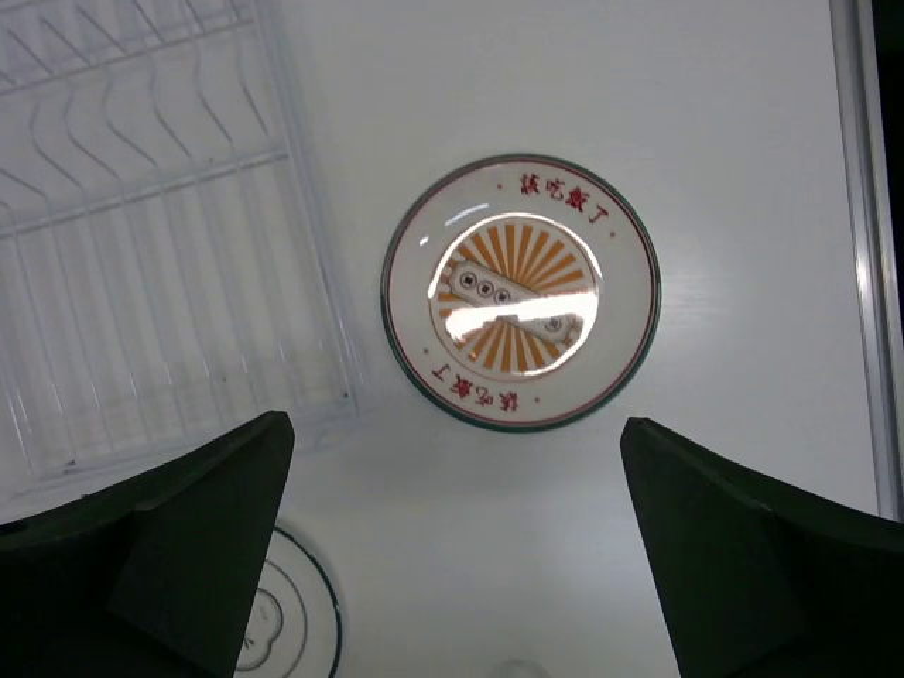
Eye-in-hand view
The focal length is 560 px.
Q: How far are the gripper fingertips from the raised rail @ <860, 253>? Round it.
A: 40cm
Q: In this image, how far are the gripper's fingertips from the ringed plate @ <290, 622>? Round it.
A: 37cm
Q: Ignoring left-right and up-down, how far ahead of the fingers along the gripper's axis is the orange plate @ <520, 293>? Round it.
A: 22cm
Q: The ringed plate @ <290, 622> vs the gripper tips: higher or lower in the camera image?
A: lower
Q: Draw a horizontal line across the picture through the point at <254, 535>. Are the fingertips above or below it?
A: above
